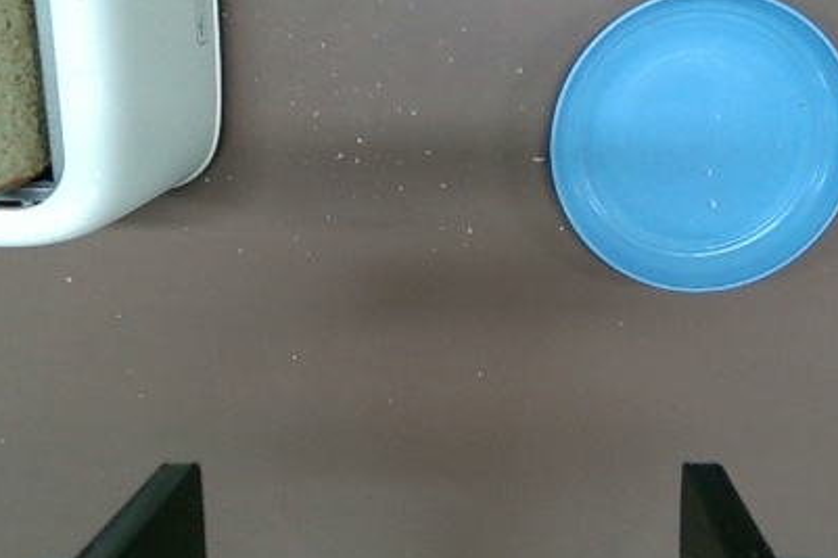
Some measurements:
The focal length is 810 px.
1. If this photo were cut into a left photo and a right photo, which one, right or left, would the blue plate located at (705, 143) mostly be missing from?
Left.
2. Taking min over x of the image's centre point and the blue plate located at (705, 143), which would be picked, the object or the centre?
The centre.
